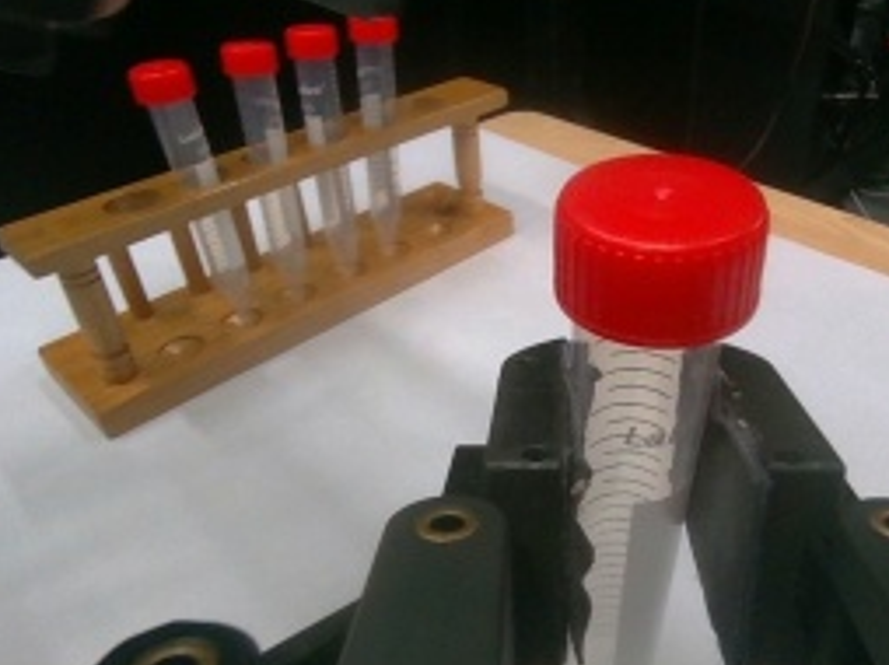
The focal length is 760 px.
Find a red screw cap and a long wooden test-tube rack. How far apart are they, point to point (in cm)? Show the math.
Red screw cap: pixel (250, 57), depth ≈ 30.7 cm
Long wooden test-tube rack: pixel (145, 355), depth ≈ 33.6 cm
Gap in the image plane ≈ 13.4 cm
Depth gap = 33.6 - 30.7 = 2.9 cm
Straight-line distance = √(gap in the image plane² + depth gap²) = √(13.4² + 2.9²) = 13.7 cm
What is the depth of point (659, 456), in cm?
7.8
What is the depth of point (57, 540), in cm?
27.1
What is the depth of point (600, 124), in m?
1.675
